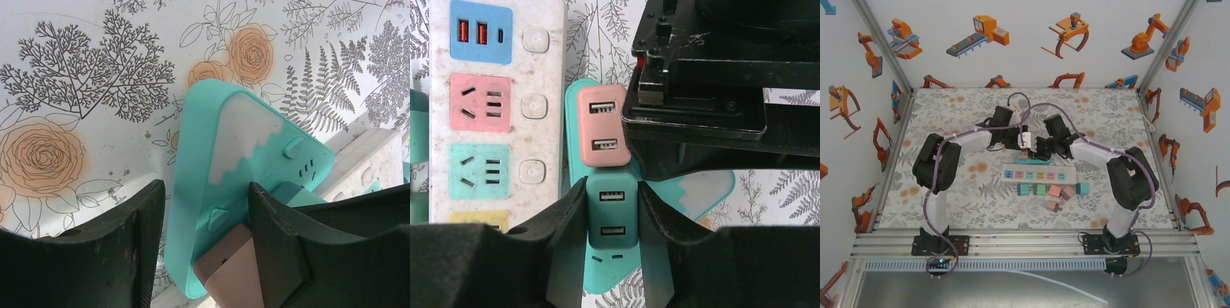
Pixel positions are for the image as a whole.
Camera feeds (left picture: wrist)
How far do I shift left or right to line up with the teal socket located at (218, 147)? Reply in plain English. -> 0.006 m to the right or so.
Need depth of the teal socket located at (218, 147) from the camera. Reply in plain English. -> It's 0.120 m away.
